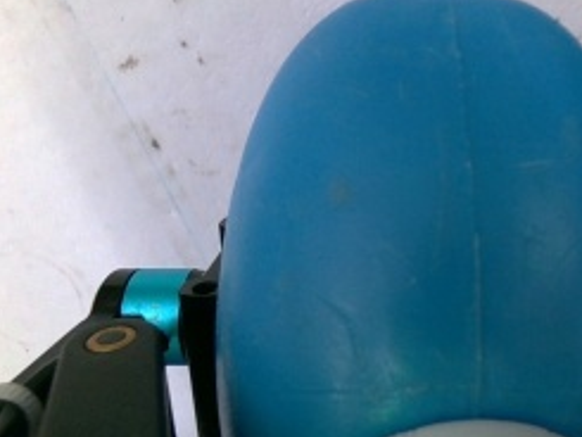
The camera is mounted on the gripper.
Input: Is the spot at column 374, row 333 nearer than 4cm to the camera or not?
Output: no
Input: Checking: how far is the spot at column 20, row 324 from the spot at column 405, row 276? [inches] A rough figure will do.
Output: 10in
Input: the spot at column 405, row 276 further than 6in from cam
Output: no
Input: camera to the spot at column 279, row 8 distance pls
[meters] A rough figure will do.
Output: 0.19m
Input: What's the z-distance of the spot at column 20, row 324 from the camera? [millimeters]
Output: 258mm
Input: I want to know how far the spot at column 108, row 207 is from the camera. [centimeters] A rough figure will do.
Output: 23cm
